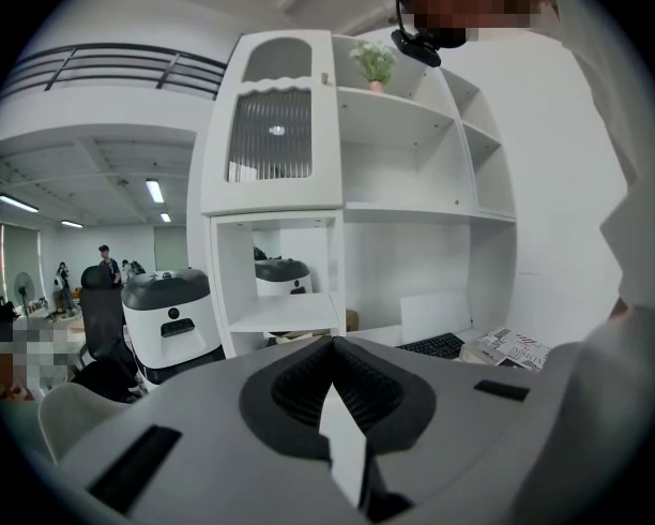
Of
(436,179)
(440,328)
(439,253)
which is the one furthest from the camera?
(439,253)

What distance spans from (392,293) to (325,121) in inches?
38.69

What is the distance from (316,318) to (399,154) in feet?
2.20

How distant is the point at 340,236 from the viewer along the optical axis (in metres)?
0.33

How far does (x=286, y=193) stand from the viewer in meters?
0.29

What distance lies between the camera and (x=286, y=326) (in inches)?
13.37

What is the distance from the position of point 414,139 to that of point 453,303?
0.72 metres

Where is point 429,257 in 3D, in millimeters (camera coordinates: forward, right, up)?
(819, 573, 25)

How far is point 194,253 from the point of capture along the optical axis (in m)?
1.26

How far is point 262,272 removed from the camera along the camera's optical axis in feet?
3.54

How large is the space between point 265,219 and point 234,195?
79 mm

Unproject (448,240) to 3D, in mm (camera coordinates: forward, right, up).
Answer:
(731, 641, 113)

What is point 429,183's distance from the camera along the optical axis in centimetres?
51.9

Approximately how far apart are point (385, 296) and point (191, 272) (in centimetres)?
121.7

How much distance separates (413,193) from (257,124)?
22.91 inches

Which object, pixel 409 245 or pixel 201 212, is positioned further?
pixel 409 245

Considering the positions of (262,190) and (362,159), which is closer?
(262,190)

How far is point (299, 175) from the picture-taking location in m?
0.29

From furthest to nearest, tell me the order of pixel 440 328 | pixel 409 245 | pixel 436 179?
1. pixel 409 245
2. pixel 440 328
3. pixel 436 179

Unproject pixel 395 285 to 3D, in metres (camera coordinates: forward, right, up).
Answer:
(0.987, 0.435, -0.149)

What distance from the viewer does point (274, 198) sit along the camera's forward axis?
11.41 inches

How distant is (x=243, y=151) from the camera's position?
27.5 centimetres

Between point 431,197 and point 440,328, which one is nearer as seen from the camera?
point 431,197
